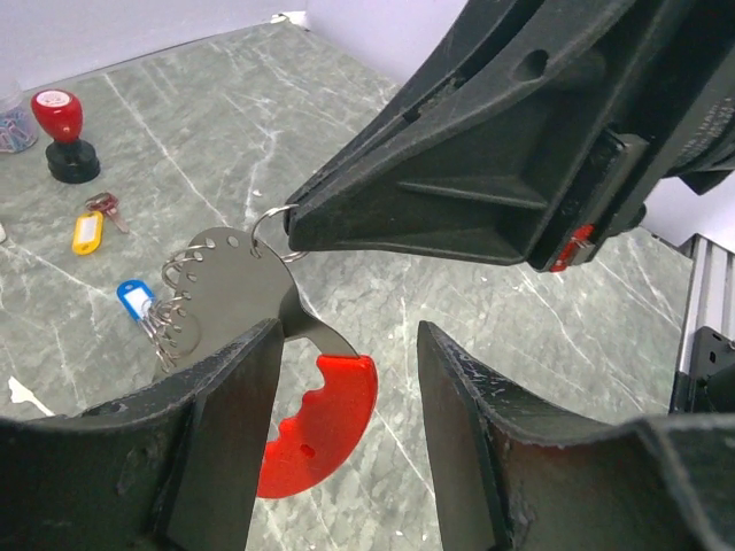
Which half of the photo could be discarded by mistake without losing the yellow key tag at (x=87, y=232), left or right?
Right
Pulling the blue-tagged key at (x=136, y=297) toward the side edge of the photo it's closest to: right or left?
Left
